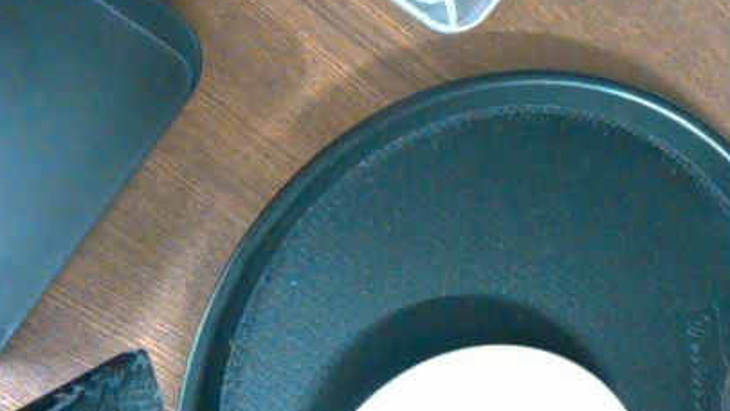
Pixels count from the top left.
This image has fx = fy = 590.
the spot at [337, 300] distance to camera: 0.30m.
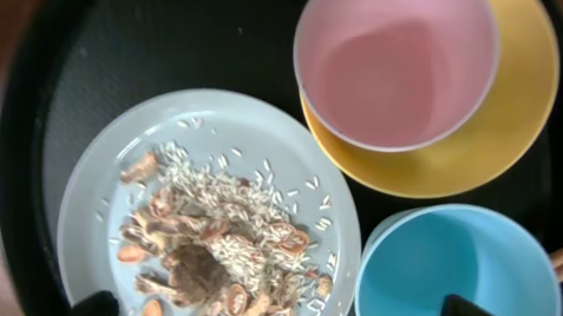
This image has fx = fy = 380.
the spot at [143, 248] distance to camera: 0.23m.
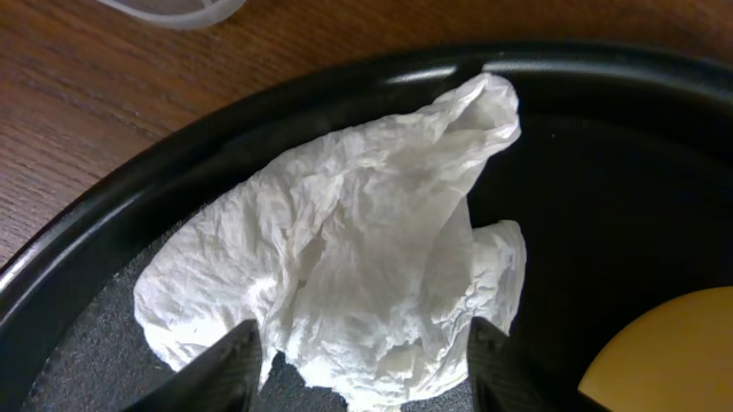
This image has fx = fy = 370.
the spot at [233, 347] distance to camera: 0.08m.
